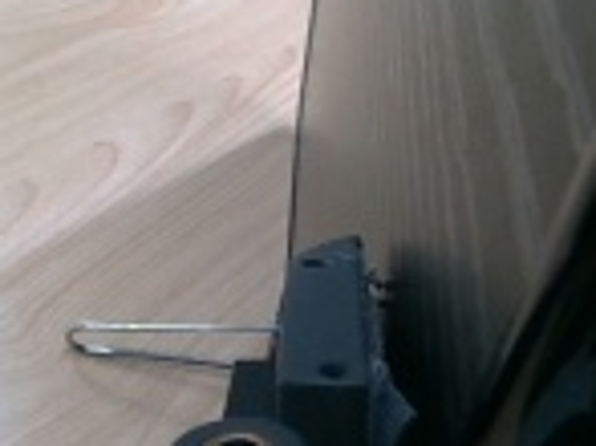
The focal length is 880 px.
1. Estimate the distance from the camera to the point at (302, 208). Measure in millimeters. Number only.
300
2. Of the two, the point at (22, 322) and the point at (152, 70), which is closest to the camera?
point at (22, 322)
3. Would the point at (285, 168) be more than 900 millimeters from the camera in this shot? Reply YES or NO.
NO
4. I want the one farther from the camera, the point at (520, 208) or the point at (152, 237).
point at (152, 237)
5. What distance separates the point at (127, 387) from the camera in millimeters? Number only.
290
6. What's the straight distance from the point at (22, 322) over to the point at (520, 208) in millimeters? Number only.
250
7. Not the pixel distance, the real one: how far is the point at (285, 168) from the point at (302, 208) in millimeters? Number only.
97
